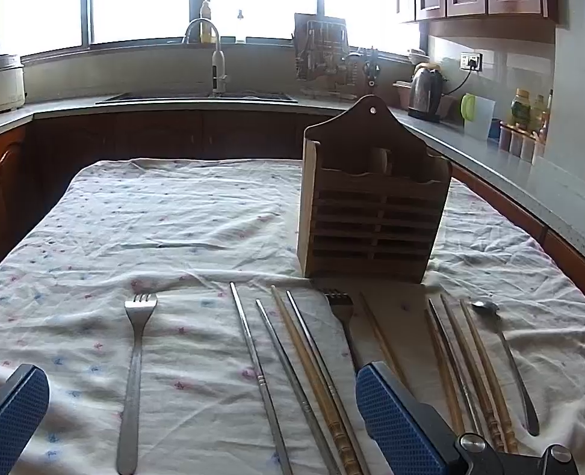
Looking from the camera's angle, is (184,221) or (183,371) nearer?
(183,371)

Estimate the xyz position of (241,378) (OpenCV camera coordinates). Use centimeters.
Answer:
(-3.4, 10.1, 25.2)

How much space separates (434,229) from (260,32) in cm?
184.2

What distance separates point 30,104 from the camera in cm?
152.0

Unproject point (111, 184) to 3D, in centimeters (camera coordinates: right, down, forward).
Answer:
(-30.5, -9.5, 57.7)

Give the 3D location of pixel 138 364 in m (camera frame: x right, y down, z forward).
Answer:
(-0.110, 0.094, 0.245)

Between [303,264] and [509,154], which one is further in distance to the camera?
[509,154]

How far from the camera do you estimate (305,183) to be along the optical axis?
0.383 meters

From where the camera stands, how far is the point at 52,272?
329 millimetres

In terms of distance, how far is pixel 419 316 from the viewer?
34.8 cm

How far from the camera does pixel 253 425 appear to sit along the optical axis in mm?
218

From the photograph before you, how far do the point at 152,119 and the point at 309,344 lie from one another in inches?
48.49

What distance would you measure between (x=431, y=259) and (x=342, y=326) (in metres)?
0.200

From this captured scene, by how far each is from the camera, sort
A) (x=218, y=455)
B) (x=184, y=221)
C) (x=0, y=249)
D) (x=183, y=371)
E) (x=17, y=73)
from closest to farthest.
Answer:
(x=218, y=455) → (x=183, y=371) → (x=184, y=221) → (x=0, y=249) → (x=17, y=73)

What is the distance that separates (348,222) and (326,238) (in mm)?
27

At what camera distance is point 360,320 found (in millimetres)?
332

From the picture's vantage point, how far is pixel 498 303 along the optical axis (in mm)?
380

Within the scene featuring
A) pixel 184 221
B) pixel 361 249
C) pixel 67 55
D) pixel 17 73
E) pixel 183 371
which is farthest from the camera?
pixel 67 55

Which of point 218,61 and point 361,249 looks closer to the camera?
point 361,249

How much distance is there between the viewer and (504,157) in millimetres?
985

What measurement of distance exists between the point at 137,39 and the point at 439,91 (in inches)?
61.69

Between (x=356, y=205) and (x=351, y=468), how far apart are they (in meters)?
0.230

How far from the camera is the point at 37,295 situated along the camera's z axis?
291 millimetres
